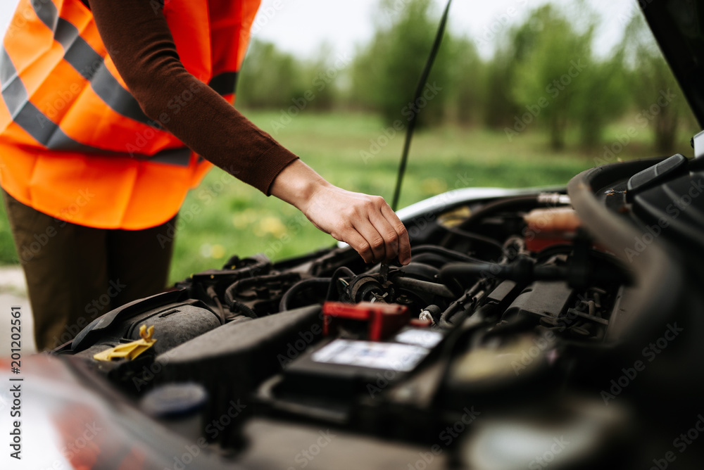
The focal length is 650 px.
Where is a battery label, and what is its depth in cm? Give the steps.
Position in the image: (372, 354)
Edges: (315, 353), (427, 354)
Span in the image = sqrt((427 - 315)^2 + (354 - 353)^2) = 112 px
True span: about 12.5 cm
Depth = focal length * true span / span in the image = 650 * 12.5 / 112 = 72.5 cm
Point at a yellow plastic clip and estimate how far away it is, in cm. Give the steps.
Position in the image: (129, 347)
Edges: (96, 359), (153, 333)
Span in the image = sqrt((153 - 96)^2 + (359 - 333)^2) = 63 px
True span: about 8.3 cm
Depth = focal length * true span / span in the image = 650 * 8.3 / 63 = 85.6 cm
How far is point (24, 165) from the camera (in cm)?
124.7
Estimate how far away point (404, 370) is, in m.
0.687
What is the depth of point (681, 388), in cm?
65.6
